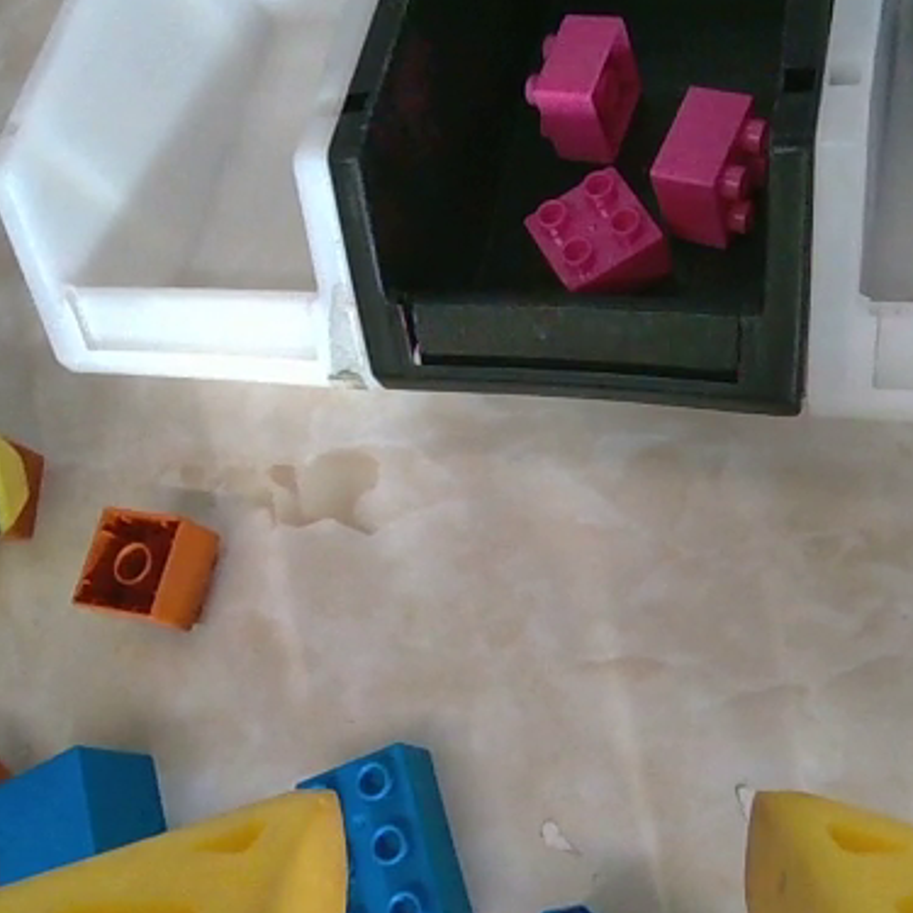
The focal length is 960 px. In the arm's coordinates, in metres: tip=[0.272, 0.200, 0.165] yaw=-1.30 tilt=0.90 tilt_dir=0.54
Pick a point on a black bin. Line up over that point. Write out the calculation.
Black bin: at (590, 346)
Spot straight below the gripper: (750, 867)
Offset right in the image ≈ -0.025 m
Offset up in the image ≈ 0.125 m
Image right, in the arm's axes = (cos(yaw), sin(yaw)) = (cos(-1.30), sin(-1.30)) = (0.267, -0.964)
Image up, in the arm's axes = (-sin(yaw), cos(yaw)) = (0.964, 0.267)
Move = offset right · image right + offset up · image up = -0.025 · (0.267, -0.964) + 0.125 · (0.964, 0.267) = (0.114, 0.057) m
Target = tip + move = (0.272, 0.200) + (0.114, 0.057) = (0.386, 0.257) m
Distance to move = √(0.114² + 0.057²) = 0.127 m
Already lined up (within 0.02 m)? 0.127 ≥ 0.02, so no
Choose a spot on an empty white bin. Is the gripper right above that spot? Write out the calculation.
Empty white bin: at (178, 152)
Spot straight below the gripper: (750, 867)
Offset right in the image ≈ -0.183 m
Offset up in the image ≈ 0.246 m
Image right, in the arm's axes = (cos(yaw), sin(yaw)) = (cos(-1.30), sin(-1.30)) = (0.267, -0.964)
Image up, in the arm's axes = (-sin(yaw), cos(yaw)) = (0.964, 0.267)
Move = offset right · image right + offset up · image up = -0.183 · (0.267, -0.964) + 0.246 · (0.964, 0.267) = (0.188, 0.242) m
Target = tip + move = (0.272, 0.200) + (0.188, 0.242) = (0.460, 0.442) m
Distance to move = √(0.188² + 0.242²) = 0.306 m
Lined up (within 0.02 m)? 0.306 ≥ 0.02, so no
